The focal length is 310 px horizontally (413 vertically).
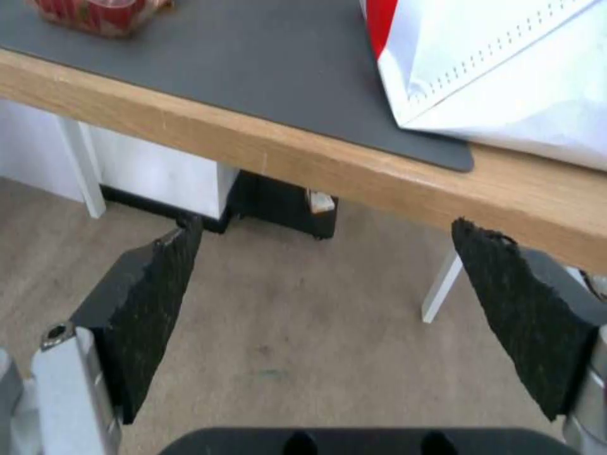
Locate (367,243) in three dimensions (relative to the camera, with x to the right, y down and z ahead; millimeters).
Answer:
(272, 52, 1342)

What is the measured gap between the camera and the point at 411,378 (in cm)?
100.0

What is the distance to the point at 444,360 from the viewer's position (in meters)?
1.065

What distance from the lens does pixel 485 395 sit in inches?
39.83

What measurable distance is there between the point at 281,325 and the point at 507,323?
980mm

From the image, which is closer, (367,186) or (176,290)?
(176,290)

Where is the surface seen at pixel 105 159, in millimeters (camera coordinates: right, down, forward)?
(-780, -200, 1208)

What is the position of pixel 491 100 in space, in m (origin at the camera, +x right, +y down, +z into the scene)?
(0.117, -0.059, 0.192)

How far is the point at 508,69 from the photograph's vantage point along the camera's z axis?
183 millimetres

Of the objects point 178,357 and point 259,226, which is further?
point 259,226

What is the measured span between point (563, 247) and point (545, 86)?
0.239 feet

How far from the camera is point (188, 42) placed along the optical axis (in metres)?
0.261

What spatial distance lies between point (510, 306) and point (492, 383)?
1.174 meters

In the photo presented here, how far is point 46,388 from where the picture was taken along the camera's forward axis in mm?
62

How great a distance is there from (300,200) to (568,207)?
1197 mm

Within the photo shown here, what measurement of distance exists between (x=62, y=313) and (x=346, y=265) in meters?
0.982

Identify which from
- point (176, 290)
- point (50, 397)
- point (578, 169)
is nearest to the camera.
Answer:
point (50, 397)

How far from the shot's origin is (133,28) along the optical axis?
9.91 inches

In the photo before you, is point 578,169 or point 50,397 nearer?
point 50,397

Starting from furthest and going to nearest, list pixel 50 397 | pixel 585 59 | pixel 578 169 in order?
pixel 578 169, pixel 585 59, pixel 50 397

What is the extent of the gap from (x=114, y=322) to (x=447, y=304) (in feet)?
4.294

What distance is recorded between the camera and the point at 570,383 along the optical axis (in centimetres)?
7.6

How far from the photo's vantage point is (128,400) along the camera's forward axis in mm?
78
